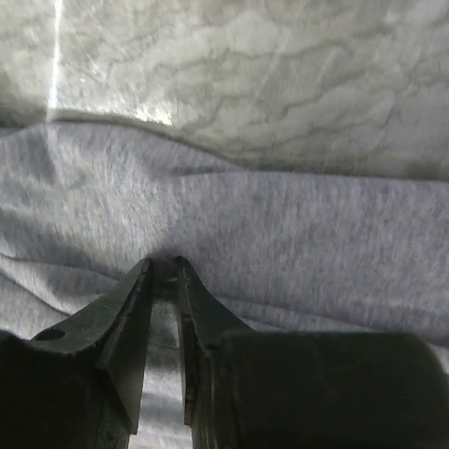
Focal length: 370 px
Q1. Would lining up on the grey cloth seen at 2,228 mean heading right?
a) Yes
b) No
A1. b

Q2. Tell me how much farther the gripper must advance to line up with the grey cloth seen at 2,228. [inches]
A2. 0.3 in

